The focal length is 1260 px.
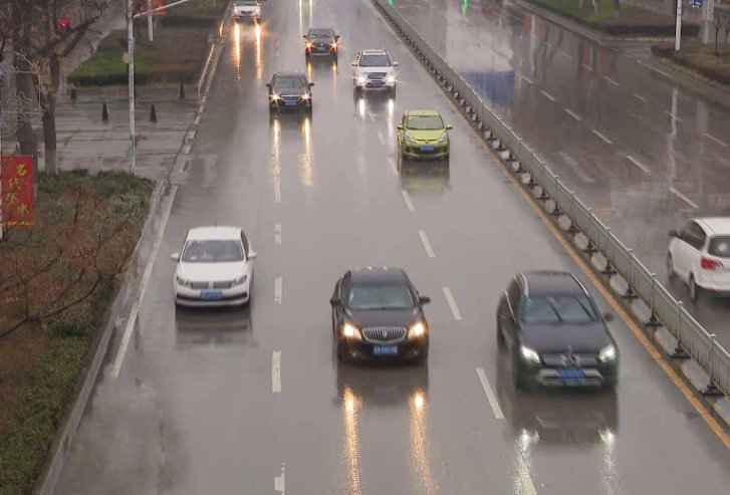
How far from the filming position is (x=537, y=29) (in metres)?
76.6

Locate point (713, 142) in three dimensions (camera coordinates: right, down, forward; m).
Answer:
(12.56, -3.80, 45.28)

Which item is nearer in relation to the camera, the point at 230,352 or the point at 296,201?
the point at 230,352

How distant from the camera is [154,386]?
2250 cm

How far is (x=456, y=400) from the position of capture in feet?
70.8

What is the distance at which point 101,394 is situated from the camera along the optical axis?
22141mm

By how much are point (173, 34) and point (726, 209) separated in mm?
43523

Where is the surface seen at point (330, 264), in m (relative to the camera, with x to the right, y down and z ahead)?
(-0.82, 0.41, 30.20)

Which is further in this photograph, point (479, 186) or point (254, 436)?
point (479, 186)

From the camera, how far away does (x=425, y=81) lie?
5838 centimetres

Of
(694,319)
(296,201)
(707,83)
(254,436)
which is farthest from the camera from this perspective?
(707,83)

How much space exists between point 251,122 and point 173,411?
29.3 meters

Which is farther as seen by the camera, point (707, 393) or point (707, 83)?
point (707, 83)

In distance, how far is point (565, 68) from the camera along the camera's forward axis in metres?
62.5

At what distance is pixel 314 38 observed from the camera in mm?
66875

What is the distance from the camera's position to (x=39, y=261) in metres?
24.0

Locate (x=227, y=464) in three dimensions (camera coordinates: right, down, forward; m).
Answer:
(-2.07, 3.26, 18.91)

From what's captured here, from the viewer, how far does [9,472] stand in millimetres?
16766

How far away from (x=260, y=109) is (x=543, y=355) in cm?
3284

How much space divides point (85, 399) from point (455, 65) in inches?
1784

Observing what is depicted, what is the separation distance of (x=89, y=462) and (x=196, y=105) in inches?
1410

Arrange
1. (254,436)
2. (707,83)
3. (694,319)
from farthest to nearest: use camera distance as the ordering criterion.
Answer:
(707,83), (694,319), (254,436)

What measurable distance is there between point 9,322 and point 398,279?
7.31m
